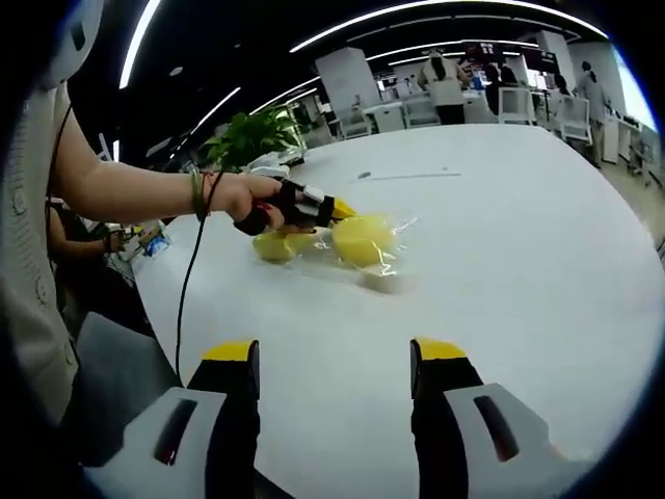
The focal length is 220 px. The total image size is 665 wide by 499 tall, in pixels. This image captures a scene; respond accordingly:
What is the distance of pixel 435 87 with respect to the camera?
1862 mm

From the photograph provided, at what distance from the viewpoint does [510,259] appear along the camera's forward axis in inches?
7.92

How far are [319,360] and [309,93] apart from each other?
6.238 m

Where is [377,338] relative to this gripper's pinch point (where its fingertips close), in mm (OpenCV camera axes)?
(32, 36, 74)

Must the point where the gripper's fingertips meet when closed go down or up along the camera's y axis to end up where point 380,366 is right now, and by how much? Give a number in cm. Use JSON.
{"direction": "down", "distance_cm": 5.4}

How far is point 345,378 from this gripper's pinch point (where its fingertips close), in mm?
84

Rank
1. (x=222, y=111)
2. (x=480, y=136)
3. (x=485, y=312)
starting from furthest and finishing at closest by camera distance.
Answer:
(x=222, y=111)
(x=480, y=136)
(x=485, y=312)

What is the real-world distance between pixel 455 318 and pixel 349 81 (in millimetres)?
5966

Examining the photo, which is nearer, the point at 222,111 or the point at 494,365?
the point at 494,365

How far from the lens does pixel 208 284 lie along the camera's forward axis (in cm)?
40.8

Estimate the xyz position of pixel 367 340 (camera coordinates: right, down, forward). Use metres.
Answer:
(0.033, 0.094, 0.204)

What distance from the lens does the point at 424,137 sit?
2.398 ft

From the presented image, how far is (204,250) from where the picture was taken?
0.581 metres

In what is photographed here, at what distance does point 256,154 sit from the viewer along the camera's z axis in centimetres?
74.5

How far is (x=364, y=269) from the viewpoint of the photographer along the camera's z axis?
28.8 cm

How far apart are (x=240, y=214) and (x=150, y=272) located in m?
0.767

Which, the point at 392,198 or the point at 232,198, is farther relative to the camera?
the point at 392,198

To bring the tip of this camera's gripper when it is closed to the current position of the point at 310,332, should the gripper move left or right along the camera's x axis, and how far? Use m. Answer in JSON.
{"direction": "left", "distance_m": 0.038}

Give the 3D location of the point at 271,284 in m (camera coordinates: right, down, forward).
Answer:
(-0.097, 0.059, 0.333)

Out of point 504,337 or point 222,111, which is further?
point 222,111

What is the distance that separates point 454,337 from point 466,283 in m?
0.068

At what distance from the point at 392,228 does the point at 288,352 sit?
201mm

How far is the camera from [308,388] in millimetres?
179

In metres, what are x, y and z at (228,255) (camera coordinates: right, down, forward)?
(-0.252, 0.021, 0.482)

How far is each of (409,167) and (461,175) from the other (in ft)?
0.485

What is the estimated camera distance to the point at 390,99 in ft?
14.734

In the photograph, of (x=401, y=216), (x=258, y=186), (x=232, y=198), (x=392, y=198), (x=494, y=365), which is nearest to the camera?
(x=494, y=365)
